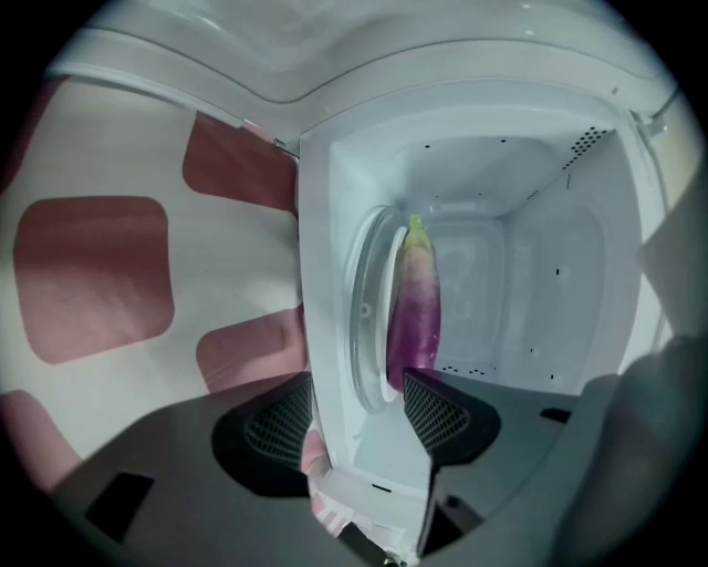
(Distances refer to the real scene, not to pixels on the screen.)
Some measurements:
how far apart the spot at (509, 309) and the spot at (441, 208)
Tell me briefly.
About 0.206 metres apart.

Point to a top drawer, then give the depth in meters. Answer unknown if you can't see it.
unknown

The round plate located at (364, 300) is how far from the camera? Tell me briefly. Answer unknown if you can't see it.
About 0.126 metres from the camera.

